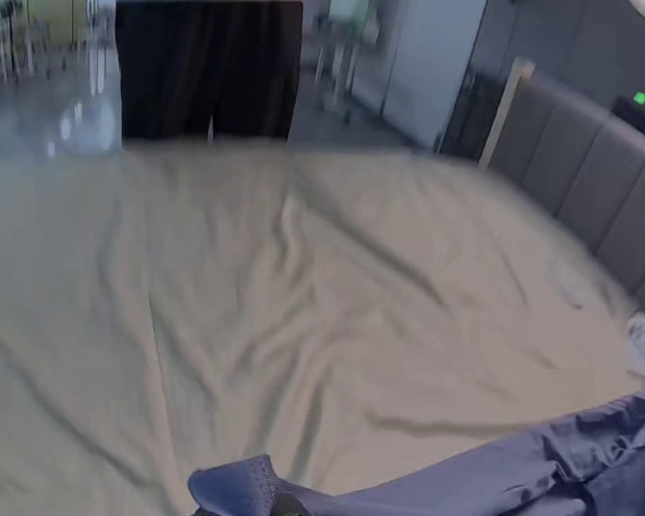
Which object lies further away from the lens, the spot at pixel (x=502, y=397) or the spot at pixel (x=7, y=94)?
spot at pixel (x=7, y=94)
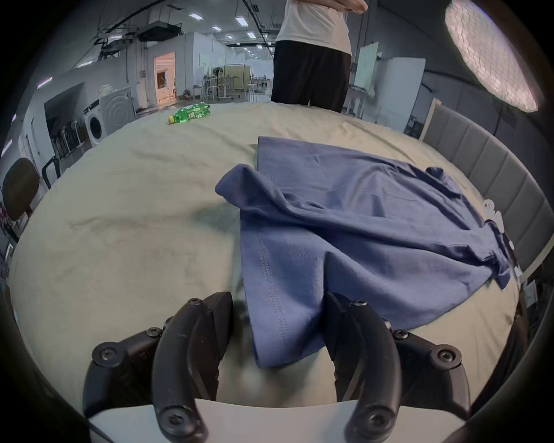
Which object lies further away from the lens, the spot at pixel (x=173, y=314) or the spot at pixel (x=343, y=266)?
spot at pixel (x=343, y=266)
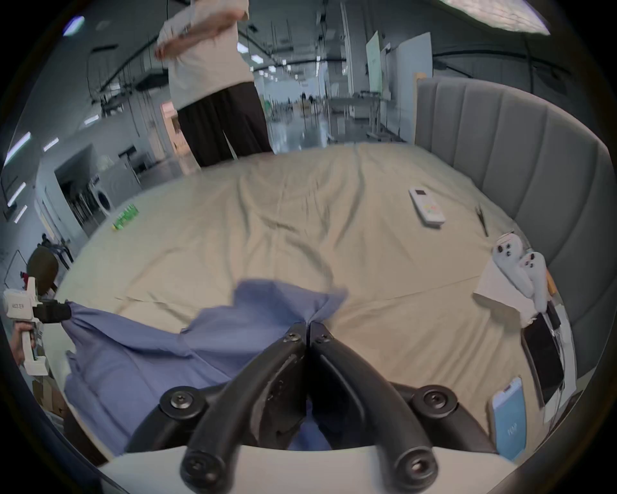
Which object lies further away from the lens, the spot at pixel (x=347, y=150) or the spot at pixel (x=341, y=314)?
spot at pixel (x=347, y=150)
